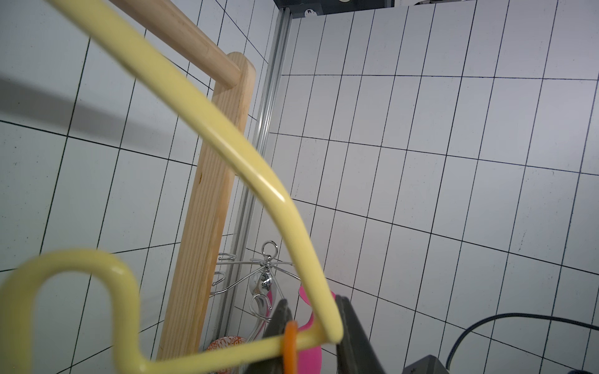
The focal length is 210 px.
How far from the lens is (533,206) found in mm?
422

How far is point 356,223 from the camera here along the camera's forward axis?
52.8 cm

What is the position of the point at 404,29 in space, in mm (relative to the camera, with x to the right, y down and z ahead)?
(238, -372, 526)

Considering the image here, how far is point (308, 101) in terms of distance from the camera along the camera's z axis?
1.945 feet

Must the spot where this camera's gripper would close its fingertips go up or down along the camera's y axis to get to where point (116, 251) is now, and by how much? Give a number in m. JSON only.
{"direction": "down", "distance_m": 0.045}

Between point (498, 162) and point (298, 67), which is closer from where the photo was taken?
point (498, 162)

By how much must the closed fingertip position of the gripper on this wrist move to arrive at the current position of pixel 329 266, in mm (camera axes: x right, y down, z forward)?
(53, 137, 444)

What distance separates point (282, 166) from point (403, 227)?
0.347 meters

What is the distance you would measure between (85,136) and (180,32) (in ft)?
0.740

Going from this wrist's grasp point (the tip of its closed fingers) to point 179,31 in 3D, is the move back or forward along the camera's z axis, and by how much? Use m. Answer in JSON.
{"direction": "forward", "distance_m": 0.078}

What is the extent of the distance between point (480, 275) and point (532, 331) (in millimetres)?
121

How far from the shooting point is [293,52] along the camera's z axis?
619mm

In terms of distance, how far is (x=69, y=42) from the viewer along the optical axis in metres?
0.252

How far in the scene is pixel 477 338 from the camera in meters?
0.439

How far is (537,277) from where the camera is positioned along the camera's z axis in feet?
1.355

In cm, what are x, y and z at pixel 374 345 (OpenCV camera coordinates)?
(15.4, 34.9, 49.6)

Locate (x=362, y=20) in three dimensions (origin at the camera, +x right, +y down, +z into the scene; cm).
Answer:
(14.1, -42.0, 56.3)

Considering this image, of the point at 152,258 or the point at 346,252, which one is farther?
the point at 346,252

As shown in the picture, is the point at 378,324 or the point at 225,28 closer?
the point at 225,28

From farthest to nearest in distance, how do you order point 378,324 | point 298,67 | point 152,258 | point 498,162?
point 298,67 → point 378,324 → point 498,162 → point 152,258

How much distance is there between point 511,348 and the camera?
1.376 feet

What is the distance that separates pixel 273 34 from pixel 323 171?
404mm

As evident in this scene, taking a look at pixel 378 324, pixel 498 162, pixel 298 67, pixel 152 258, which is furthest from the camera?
pixel 298 67

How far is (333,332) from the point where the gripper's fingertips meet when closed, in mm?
33

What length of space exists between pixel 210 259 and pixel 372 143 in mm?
437

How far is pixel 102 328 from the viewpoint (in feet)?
1.107

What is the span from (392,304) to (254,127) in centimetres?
55.3
